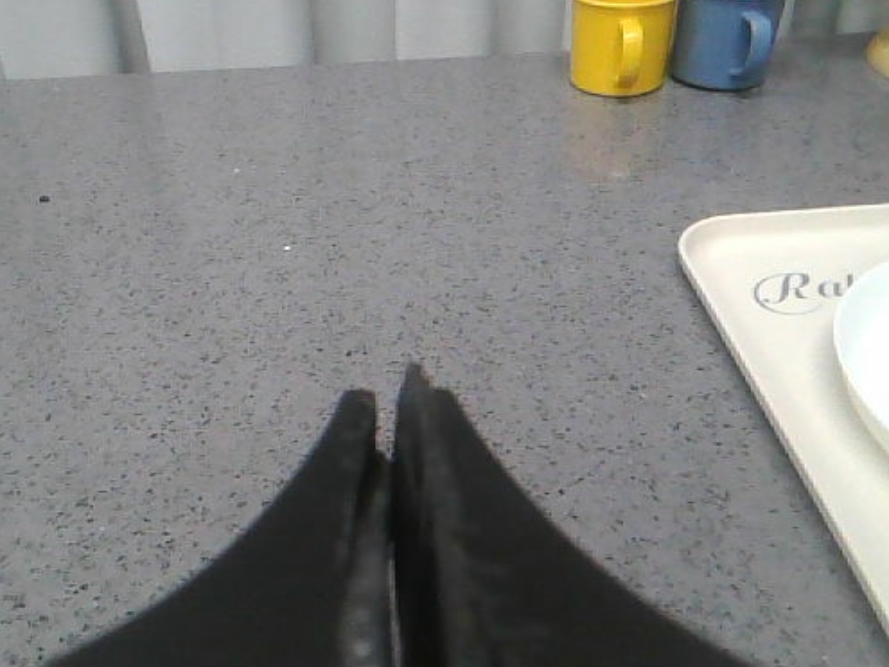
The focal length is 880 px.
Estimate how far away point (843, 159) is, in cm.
52.9
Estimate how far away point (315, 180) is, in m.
0.53
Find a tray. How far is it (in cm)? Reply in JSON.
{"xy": [769, 274], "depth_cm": 42.4}
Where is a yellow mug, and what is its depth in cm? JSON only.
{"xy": [622, 11], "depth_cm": 58.4}
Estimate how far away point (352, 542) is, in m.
0.08
